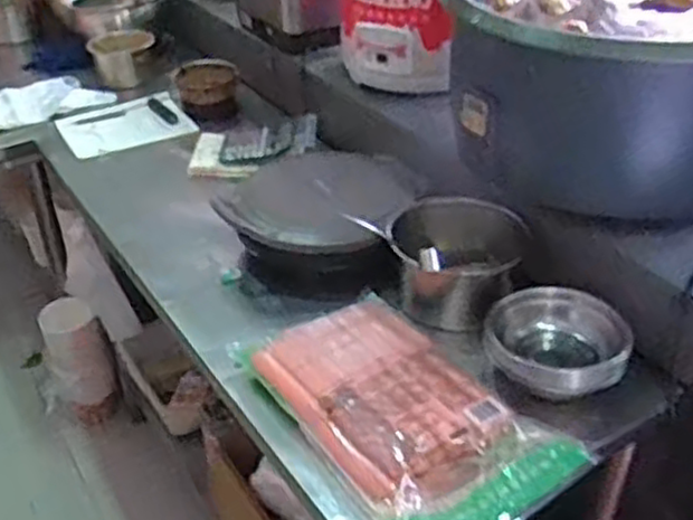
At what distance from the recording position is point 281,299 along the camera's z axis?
3.772ft

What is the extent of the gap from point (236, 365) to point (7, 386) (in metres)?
1.177

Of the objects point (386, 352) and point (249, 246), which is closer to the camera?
point (386, 352)

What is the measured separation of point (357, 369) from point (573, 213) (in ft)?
1.132

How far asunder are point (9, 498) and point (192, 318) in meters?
0.925

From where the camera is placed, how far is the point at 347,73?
1443 millimetres

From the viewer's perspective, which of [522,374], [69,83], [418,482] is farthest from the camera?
[69,83]

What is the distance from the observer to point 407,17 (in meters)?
1.292

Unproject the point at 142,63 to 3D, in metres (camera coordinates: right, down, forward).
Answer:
(-0.439, -0.423, 1.717)

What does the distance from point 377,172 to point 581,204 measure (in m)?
0.341

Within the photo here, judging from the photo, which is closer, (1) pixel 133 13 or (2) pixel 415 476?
(2) pixel 415 476

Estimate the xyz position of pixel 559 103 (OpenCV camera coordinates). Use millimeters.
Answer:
(246, -182, 976)

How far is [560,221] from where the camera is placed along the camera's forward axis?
1.079m

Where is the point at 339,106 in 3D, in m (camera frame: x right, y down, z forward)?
(-0.015, -0.277, 1.476)

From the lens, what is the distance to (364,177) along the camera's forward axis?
4.132 feet

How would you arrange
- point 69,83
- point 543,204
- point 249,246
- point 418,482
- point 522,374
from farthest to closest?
point 69,83, point 249,246, point 543,204, point 522,374, point 418,482

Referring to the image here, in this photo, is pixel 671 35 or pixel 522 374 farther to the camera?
pixel 671 35

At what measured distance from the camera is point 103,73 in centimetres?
170.0

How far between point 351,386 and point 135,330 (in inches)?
32.42

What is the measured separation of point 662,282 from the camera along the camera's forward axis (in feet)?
3.199

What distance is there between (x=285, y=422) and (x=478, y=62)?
499mm

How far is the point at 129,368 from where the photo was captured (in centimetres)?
166.1

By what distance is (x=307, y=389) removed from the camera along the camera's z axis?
93.8cm
